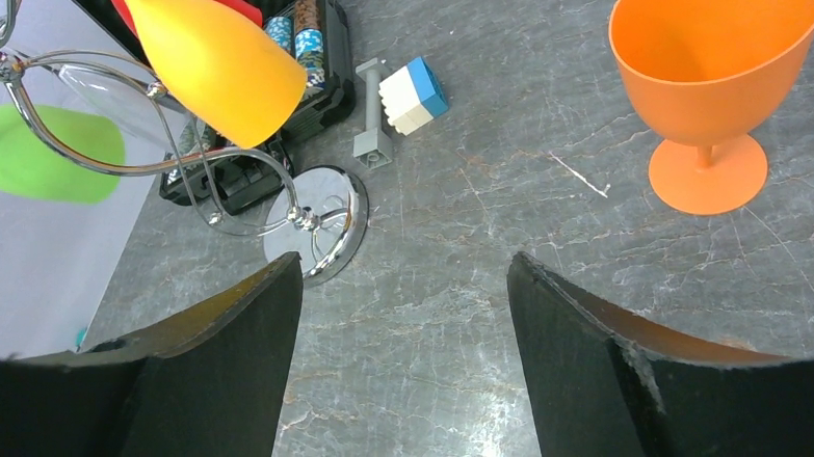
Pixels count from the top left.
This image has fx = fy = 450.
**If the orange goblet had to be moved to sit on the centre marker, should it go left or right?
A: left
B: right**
A

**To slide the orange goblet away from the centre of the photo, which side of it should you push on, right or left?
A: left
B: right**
A

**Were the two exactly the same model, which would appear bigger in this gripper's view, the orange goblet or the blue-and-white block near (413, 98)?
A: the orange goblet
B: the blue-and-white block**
A

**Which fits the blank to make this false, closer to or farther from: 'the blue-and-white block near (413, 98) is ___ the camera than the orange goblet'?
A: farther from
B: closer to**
B

